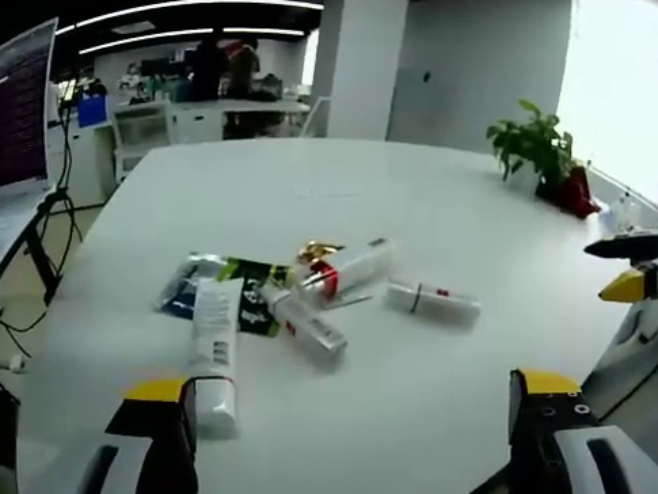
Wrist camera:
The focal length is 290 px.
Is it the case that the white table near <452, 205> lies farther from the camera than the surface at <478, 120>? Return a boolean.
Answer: False
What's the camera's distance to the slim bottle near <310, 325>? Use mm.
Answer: The slim bottle near <310, 325> sits about 271 mm away.
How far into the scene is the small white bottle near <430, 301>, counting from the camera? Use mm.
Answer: Its depth is about 325 mm.
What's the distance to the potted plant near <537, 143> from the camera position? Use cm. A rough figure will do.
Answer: Roughly 77 cm from the viewpoint.
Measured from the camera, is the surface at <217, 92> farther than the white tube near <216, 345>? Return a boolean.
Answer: True
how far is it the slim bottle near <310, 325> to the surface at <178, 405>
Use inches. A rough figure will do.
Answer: approx 8 in
